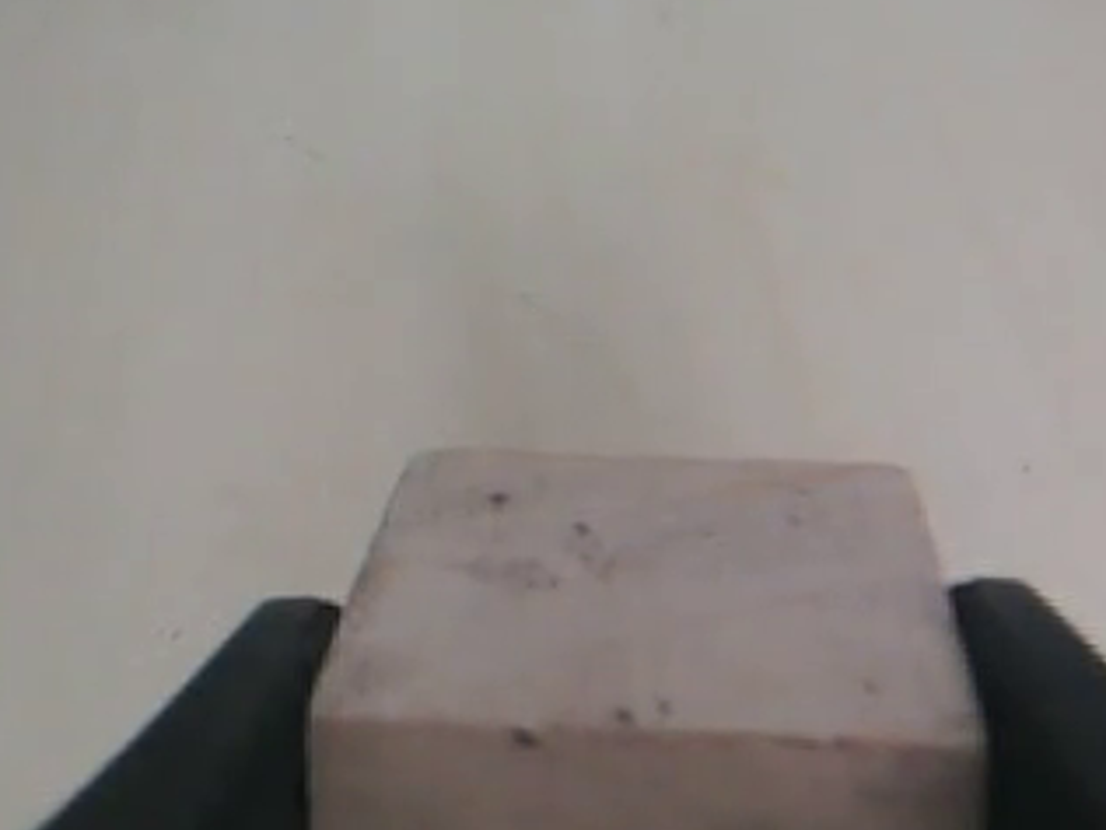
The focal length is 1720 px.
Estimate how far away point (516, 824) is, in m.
0.086
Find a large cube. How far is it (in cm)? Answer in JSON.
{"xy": [645, 754], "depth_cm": 9.9}
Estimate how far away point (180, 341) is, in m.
0.507
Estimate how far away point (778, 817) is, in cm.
8.6
